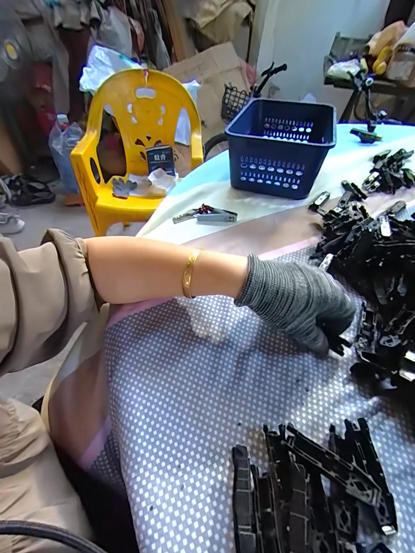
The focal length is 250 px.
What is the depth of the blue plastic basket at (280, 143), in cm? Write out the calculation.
Edges: (225, 136), (336, 136)
Real size ≈ 21.9 cm
Size in the image = 336 − 225 = 111 px
Distance = focal length × real size / size in the image = 250 × 21.9 / 111 = 49.3 cm
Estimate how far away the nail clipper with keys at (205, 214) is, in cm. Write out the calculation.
Edges: (173, 218), (237, 216)
Real size ≈ 10.4 cm
Size in the image = √((237 − 173)² + (218 − 216)²) = 64 px
Distance = focal length × real size / size in the image = 250 × 10.4 / 64 = 40.6 cm
